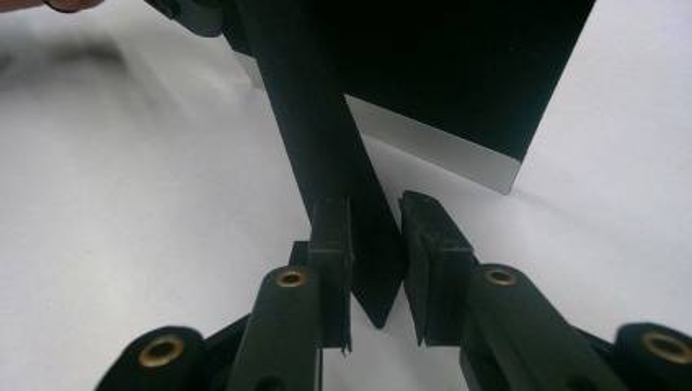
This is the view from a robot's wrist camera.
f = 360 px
Q1. How far off is point 609,103 from point 640,256 in m?
A1. approx 0.090 m

Q2. what is distance of point 609,103 to the camera
In m, please.
A2. Around 0.183 m.

Q3. Find which of point 201,127 and point 291,201 lies farther from the camera.
A3. Point 201,127 is deeper.

Q4. Using depth, how far is point 612,157 from point 201,127 in m?
A4. They're about 0.207 m apart.

